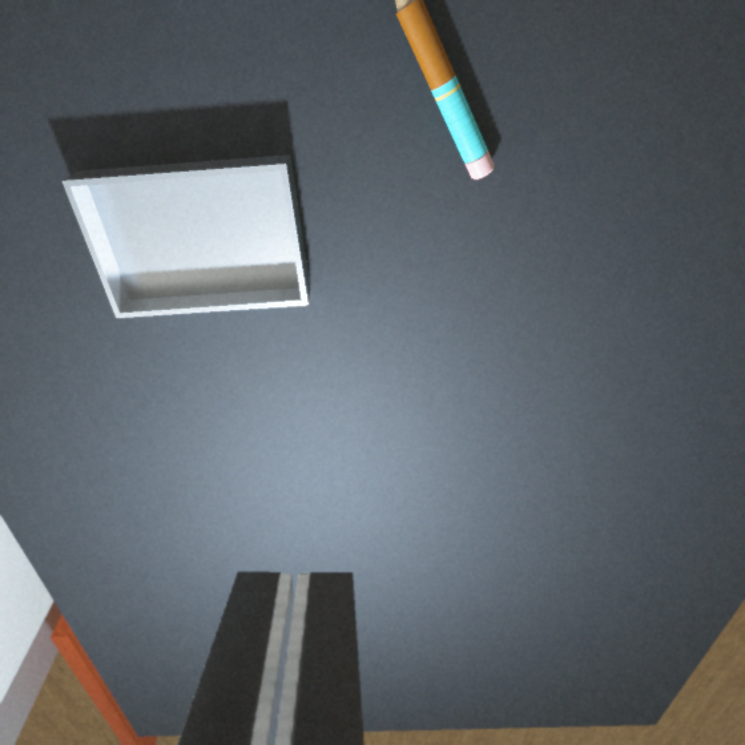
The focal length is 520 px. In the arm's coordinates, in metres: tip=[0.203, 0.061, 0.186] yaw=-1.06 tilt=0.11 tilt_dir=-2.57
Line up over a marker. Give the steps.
Marker: at (445, 85)
Spot straight below the gripper: (342, 176)
Gap right in the image: about 0.053 m
Gap up in the image: about 0.050 m
Image right, in the arm's axes = (cos(yaw), sin(yaw)) = (cos(-1.06), sin(-1.06)) = (0.489, -0.872)
Image up, in the arm's axes = (-sin(yaw), cos(yaw)) = (0.872, 0.489)
Move = gap right * image right + gap up * image up = 0.053 * (0.489, -0.872) + 0.050 * (0.872, 0.489) = (0.070, -0.022) m
New position = tip + move = (0.203, 0.061) + (0.070, -0.022) = (0.273, 0.039) m
Distance to move = sqrt(0.070^2 + (-0.022)^2) = 0.073 m
Lined up already (within 0.02 m)? 0.073 >= 0.02, so no
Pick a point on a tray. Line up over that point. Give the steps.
Tray: at (194, 234)
Spot straight below the gripper: (342, 176)
Gap right in the image: about -0.093 m
Gap up in the image: about -0.037 m
Image right, in the arm's axes = (cos(yaw), sin(yaw)) = (cos(-1.06), sin(-1.06)) = (0.489, -0.872)
Image up, in the arm's axes = (-sin(yaw), cos(yaw)) = (0.872, 0.489)
Move = gap right * image right + gap up * image up = -0.093 * (0.489, -0.872) + (-0.037) * (0.872, 0.489) = (-0.078, 0.063) m
New position = tip + move = (0.203, 0.061) + (-0.078, 0.063) = (0.125, 0.124) m
Distance to move = sqrt((-0.078)^2 + 0.063^2) = 0.100 m
Lined up already (within 0.02 m)? 0.100 >= 0.02, so no
